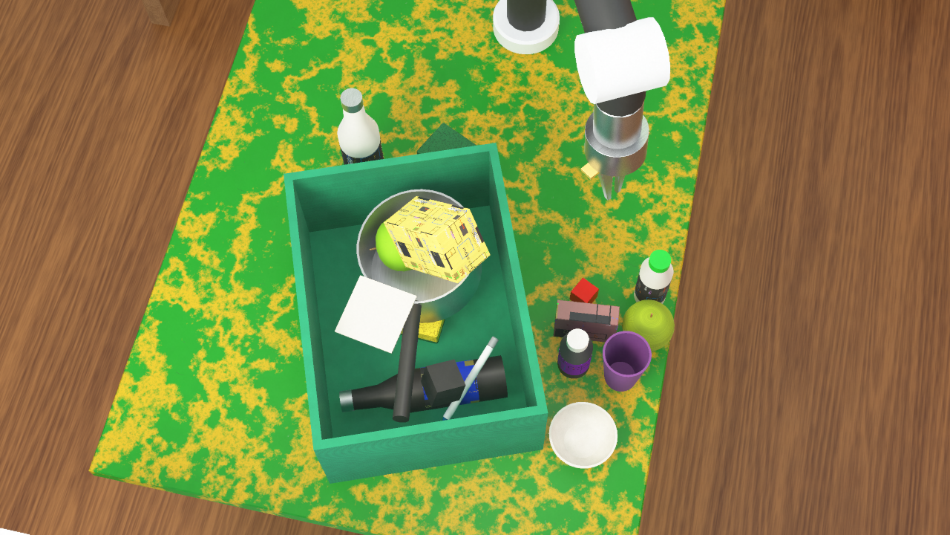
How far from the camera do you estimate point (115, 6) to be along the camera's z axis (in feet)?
10.138

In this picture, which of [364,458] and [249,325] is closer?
[364,458]

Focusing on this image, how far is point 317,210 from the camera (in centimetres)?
178.7

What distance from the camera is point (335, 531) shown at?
2539mm

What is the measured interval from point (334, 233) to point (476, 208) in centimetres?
21.8

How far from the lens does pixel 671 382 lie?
266.2cm

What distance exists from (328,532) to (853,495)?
3.614 feet

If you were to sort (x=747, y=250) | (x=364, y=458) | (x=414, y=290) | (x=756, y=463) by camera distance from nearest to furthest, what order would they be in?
(x=364, y=458) < (x=414, y=290) < (x=756, y=463) < (x=747, y=250)

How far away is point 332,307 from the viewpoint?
5.888ft

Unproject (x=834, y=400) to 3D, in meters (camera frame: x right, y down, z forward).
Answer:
(0.779, 0.287, 2.641)

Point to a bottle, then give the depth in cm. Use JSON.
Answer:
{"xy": [358, 131], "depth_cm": 172.3}

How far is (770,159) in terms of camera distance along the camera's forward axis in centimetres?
288.5

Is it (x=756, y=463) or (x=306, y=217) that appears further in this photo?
(x=756, y=463)

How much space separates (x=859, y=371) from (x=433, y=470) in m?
1.325

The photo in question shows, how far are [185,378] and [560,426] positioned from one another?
1.782 ft

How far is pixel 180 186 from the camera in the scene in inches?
113.26

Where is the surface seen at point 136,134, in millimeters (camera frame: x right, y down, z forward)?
(-816, -321, 2936)

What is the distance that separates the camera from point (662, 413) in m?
2.634
